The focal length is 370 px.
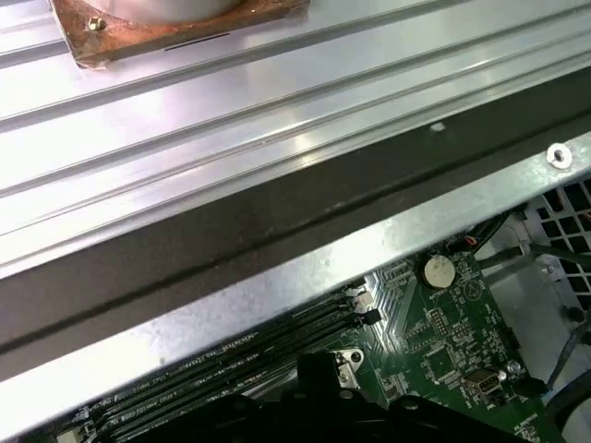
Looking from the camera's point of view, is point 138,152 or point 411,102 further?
point 411,102

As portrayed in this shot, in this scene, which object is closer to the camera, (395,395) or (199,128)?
(395,395)

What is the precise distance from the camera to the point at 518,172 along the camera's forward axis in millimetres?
63

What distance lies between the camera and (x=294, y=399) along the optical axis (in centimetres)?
10.4

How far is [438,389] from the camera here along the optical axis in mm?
208

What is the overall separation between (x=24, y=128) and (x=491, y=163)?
0.817 feet

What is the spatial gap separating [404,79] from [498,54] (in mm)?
87

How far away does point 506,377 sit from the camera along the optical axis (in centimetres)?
21.7

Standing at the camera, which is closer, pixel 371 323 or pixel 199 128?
pixel 371 323

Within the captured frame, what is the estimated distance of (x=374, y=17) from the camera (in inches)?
10.76

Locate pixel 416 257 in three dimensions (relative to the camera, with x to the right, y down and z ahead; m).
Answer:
(0.074, 0.019, 0.220)

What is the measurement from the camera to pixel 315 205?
5.4cm

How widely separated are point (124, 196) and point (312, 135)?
0.128 m

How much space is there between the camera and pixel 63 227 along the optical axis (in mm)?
211

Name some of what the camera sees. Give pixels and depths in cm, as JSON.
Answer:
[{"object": "case wall", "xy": [277, 295], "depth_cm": 5.2}]

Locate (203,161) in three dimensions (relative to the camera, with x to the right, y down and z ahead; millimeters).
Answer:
(-58, -41, 234)

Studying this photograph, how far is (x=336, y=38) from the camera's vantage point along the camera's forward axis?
0.868ft

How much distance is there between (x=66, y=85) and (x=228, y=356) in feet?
0.621
